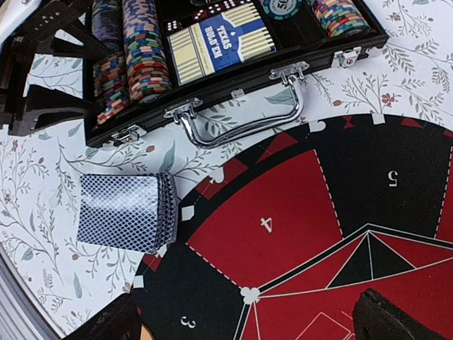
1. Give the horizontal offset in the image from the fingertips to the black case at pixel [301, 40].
right 5.5cm
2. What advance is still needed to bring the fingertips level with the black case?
19.8cm
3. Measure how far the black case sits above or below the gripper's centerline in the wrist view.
up 10.9cm
